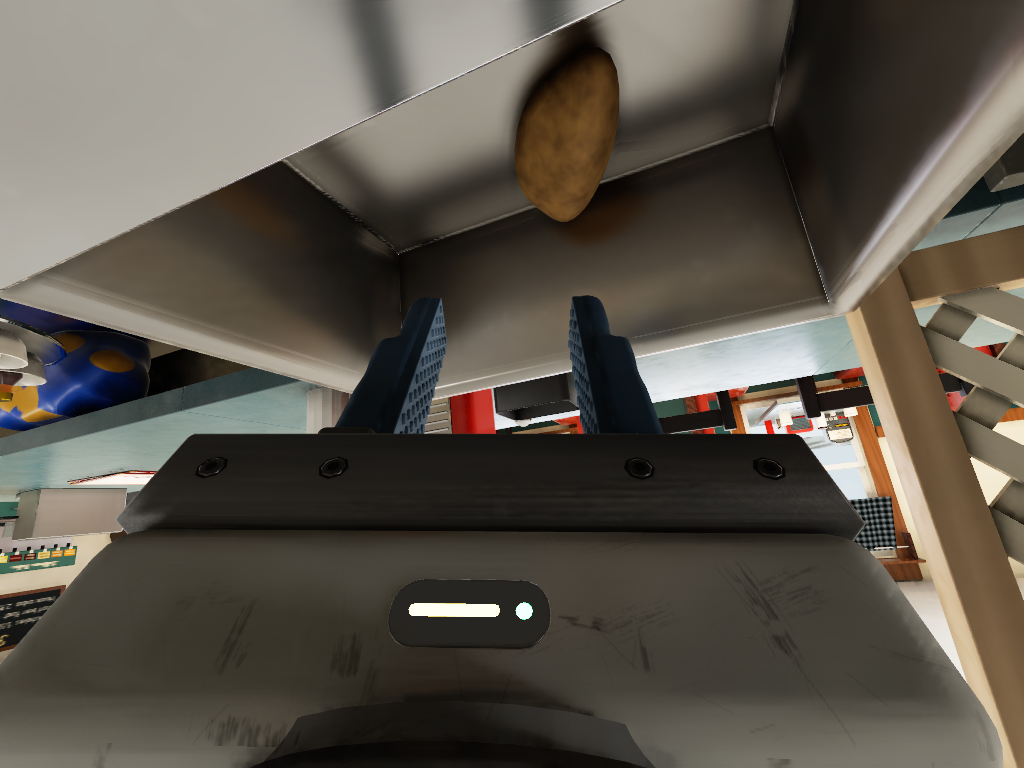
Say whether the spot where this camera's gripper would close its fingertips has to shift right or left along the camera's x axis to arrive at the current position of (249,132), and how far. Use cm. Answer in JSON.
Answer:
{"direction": "left", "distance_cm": 6.0}

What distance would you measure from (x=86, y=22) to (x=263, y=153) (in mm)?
35

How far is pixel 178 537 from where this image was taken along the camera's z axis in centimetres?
6.2

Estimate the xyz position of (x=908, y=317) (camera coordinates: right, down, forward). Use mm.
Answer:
(369, -62, 409)

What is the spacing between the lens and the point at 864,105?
0.193 meters

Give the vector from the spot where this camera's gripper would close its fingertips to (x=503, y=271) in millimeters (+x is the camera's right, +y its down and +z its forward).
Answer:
(-5, -71, 206)

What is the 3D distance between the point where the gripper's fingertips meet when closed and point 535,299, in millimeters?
196

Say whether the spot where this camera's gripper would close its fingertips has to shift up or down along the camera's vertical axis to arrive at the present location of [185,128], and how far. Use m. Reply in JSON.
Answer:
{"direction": "up", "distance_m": 0.035}

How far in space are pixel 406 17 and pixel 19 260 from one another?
15.0 centimetres

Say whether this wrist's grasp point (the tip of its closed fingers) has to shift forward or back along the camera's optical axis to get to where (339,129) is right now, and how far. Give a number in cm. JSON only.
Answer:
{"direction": "back", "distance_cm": 5.7}

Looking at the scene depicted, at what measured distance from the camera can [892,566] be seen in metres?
3.632

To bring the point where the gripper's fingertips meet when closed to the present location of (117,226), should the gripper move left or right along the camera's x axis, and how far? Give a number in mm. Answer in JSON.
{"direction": "left", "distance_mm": 114}

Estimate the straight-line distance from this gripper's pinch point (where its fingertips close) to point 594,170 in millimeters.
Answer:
164

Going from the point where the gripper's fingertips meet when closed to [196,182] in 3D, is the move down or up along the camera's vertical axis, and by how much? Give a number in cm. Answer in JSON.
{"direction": "up", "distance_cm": 3.0}

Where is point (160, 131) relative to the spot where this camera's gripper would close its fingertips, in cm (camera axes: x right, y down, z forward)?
(-7.9, -3.5, -6.1)

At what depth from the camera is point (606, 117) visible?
0.247 meters

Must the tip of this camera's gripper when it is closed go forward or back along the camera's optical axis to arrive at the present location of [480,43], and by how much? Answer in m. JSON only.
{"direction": "back", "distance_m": 0.073}

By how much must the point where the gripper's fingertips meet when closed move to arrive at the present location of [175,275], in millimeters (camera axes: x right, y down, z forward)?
(-163, -30, 53)

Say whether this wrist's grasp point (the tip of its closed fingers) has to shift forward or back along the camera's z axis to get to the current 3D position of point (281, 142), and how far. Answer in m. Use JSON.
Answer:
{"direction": "back", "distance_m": 0.055}

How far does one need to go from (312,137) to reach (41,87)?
50 mm
